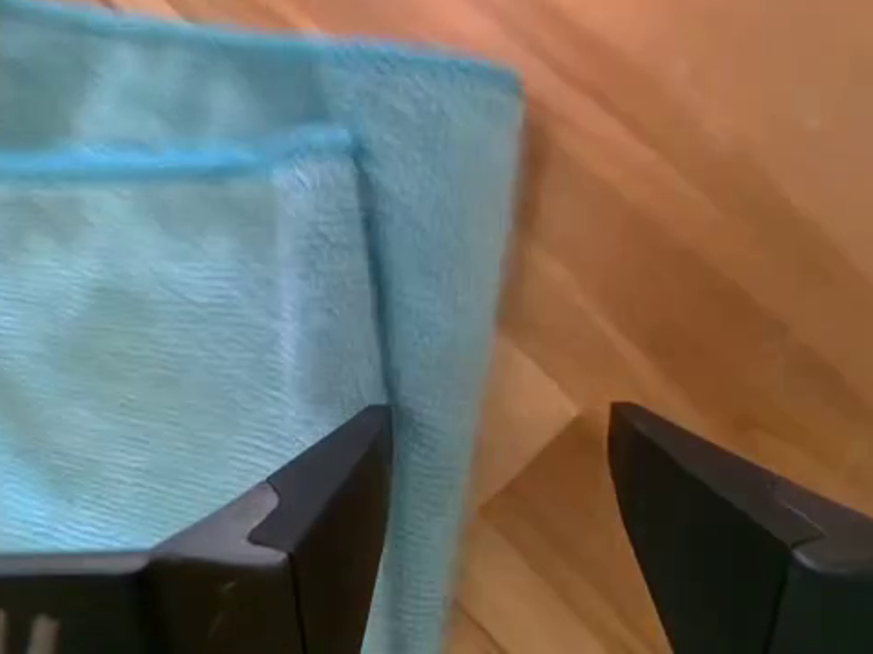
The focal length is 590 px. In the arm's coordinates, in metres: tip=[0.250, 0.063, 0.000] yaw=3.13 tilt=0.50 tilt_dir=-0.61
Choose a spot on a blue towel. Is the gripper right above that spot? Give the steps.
Blue towel: pixel (53, 79)
Spot straight below the gripper: (524, 414)
Offset right in the image ≈ -0.121 m
Offset up in the image ≈ 0.079 m
Image right, in the arm's axes = (cos(yaw), sin(yaw)) = (cos(3.13), sin(3.13)) = (-1.000, 0.012)
Image up, in the arm's axes = (-sin(yaw), cos(yaw)) = (-0.012, -1.000)
Move = offset right * image right + offset up * image up = -0.121 * (-1.000, 0.012) + 0.079 * (-0.012, -1.000) = (0.120, -0.080) m
Target = tip + move = (0.250, 0.063) + (0.120, -0.080) = (0.370, -0.017) m
Length of the move = sqrt(0.120^2 + (-0.080)^2) = 0.144 m
Lined up (within 0.02 m)? 0.144 >= 0.02, so no
